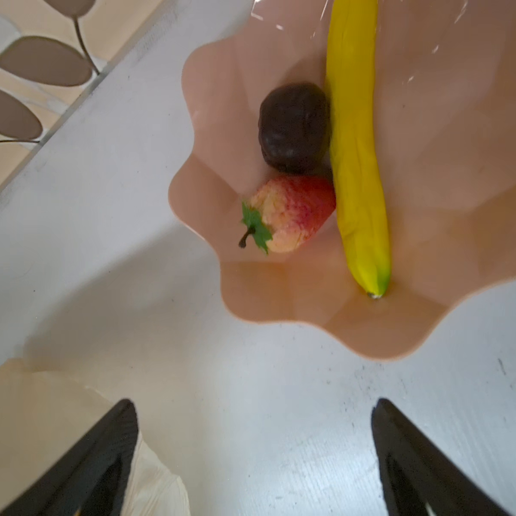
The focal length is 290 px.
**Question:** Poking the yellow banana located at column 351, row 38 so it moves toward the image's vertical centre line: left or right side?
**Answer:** Right

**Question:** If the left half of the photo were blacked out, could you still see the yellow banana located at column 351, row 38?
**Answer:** Yes

